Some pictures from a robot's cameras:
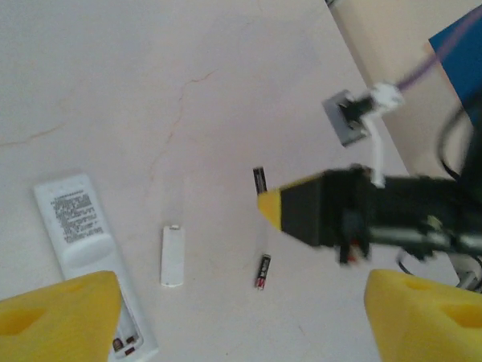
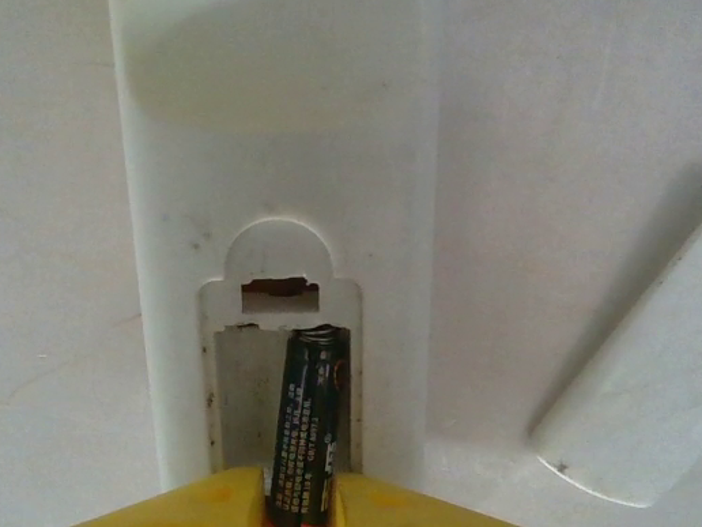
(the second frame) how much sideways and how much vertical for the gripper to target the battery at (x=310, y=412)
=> 0.1 centimeters right, then 1.9 centimeters up
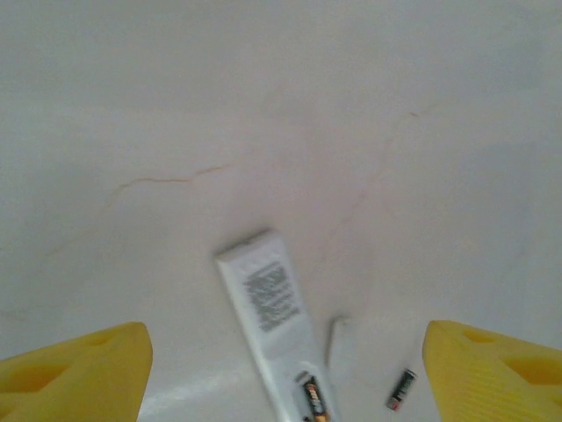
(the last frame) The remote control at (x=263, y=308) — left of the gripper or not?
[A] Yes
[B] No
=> A
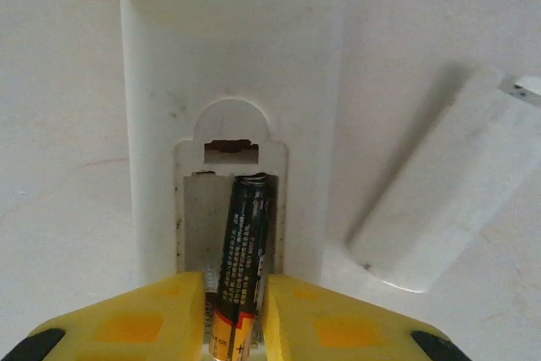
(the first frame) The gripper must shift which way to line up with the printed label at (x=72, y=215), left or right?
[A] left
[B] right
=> A
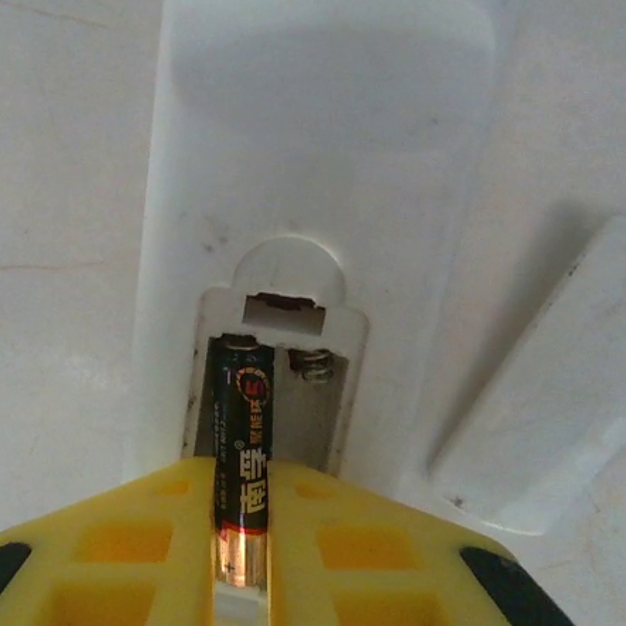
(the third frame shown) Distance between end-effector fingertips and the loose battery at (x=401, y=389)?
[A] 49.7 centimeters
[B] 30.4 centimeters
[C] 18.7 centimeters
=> B
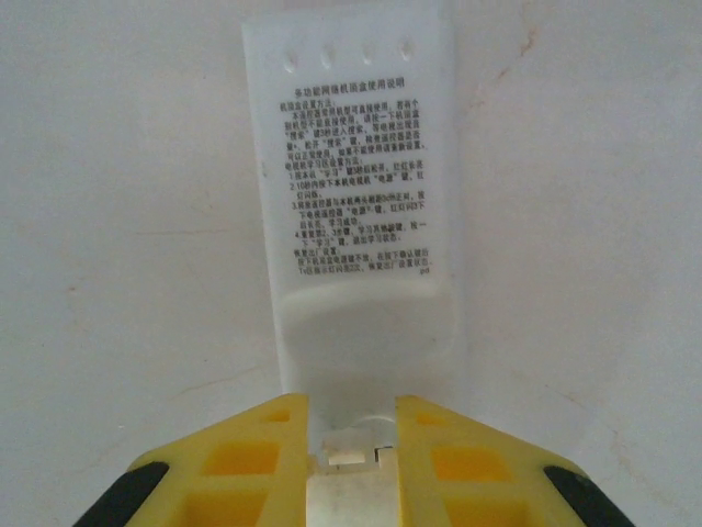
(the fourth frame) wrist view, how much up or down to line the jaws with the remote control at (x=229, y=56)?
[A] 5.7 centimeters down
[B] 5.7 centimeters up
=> B
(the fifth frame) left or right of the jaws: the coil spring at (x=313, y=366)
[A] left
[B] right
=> B
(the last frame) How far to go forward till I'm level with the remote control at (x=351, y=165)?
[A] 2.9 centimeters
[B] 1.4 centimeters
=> A
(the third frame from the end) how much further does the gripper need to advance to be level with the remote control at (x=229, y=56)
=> 0.7 centimeters
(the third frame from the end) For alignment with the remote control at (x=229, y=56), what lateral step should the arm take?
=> 0.2 centimeters left
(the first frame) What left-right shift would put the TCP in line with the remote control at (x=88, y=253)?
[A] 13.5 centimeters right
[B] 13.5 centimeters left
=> B
